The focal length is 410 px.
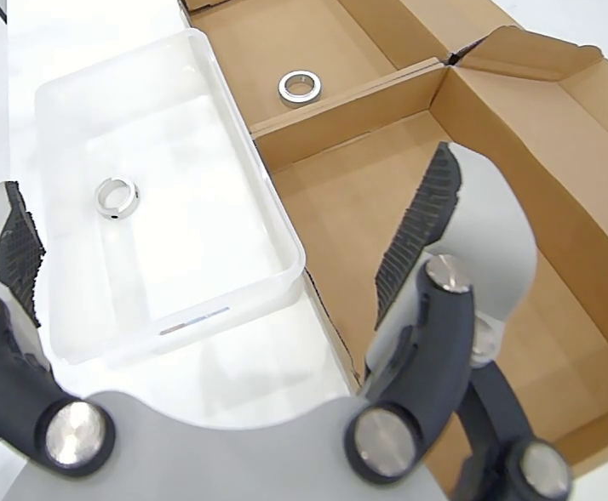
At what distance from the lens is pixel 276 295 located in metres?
0.338

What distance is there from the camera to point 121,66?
40.3 cm

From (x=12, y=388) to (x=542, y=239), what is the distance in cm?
41.4

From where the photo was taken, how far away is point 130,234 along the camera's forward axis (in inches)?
16.60

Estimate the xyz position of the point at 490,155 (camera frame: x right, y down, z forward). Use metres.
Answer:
(0.175, -0.090, 0.404)

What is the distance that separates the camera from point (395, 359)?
0.080 m

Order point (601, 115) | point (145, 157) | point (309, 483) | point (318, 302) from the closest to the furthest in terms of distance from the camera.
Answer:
point (309, 483), point (318, 302), point (145, 157), point (601, 115)

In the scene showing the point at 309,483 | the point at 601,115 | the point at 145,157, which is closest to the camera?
the point at 309,483

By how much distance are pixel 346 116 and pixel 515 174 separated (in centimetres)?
16.3

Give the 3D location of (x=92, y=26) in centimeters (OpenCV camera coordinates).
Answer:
(-33.2, -34.3, 54.5)

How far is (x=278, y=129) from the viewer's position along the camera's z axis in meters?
0.383

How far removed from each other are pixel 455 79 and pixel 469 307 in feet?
1.275

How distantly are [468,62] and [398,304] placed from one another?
1.335 ft

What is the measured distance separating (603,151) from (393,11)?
267mm

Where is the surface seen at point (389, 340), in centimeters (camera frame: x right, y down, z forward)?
(1.6, 1.7, 8.9)

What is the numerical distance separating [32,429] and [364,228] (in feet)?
1.208

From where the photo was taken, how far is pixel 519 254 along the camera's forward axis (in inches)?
3.35

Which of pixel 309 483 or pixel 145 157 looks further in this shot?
pixel 145 157

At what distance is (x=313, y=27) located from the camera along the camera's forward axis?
0.512 metres

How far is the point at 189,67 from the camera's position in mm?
448

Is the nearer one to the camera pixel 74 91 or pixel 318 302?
pixel 318 302

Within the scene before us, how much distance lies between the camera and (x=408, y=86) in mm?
410

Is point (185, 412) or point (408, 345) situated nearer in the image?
point (408, 345)
